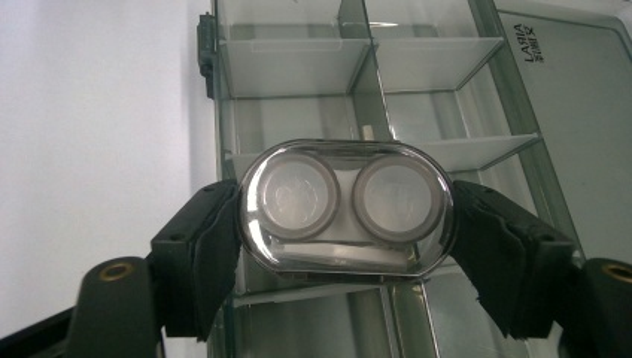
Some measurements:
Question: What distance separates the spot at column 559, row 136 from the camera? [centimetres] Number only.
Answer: 17.6

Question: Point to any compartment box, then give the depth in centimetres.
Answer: column 477, row 67, 16.2cm

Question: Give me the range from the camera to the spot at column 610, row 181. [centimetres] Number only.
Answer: 17.6

